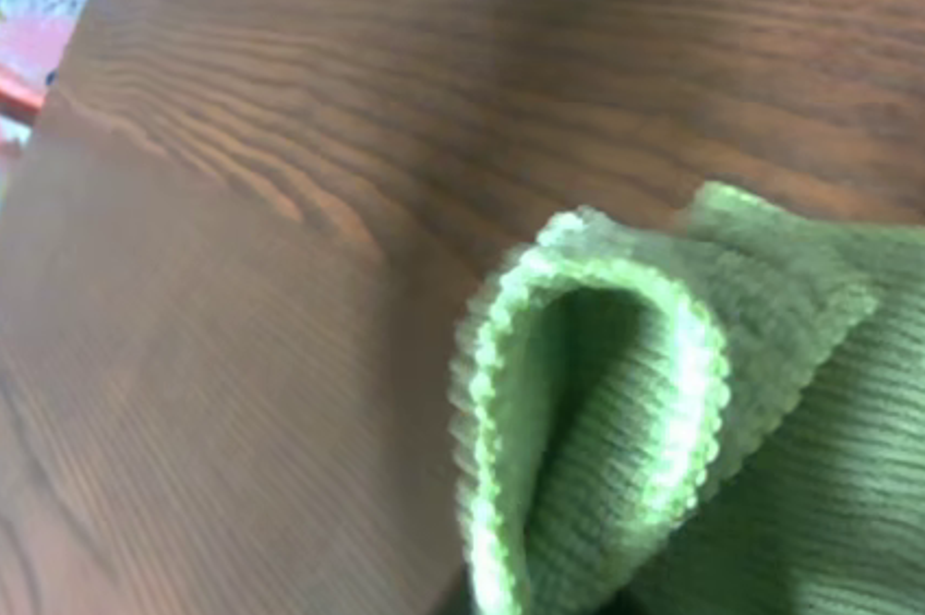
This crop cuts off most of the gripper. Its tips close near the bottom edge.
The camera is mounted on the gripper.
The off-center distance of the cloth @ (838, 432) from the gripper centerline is 0.058 metres to the right.
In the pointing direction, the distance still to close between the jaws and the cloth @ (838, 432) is 0.040 metres.
